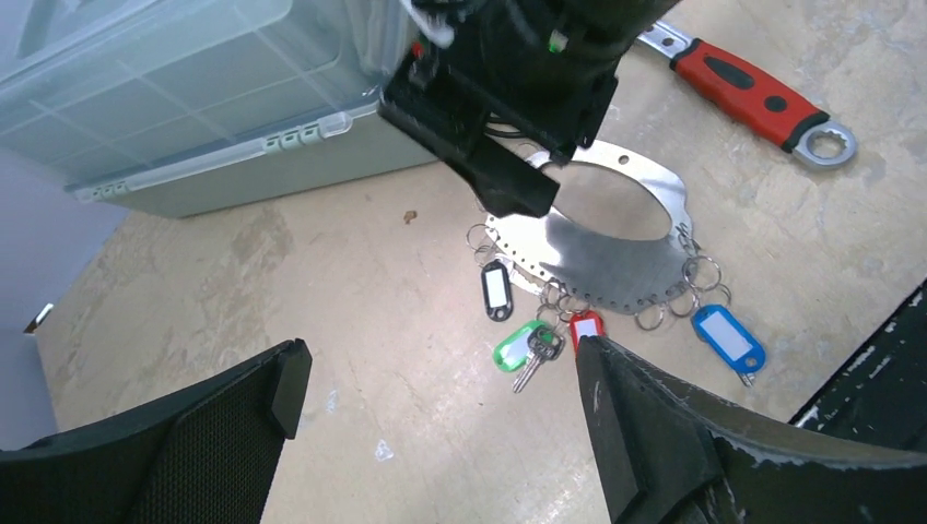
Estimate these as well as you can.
If the photo were rotated a quarter turn clockwise, would the blue-tagged key at (723, 332) end up nearer the bottom or top?
=> Bottom
If the photo were rotated 180 degrees, which side of the green-tagged key at (509, 354) would the blue-tagged key at (723, 332) be on, right or left?
=> Left
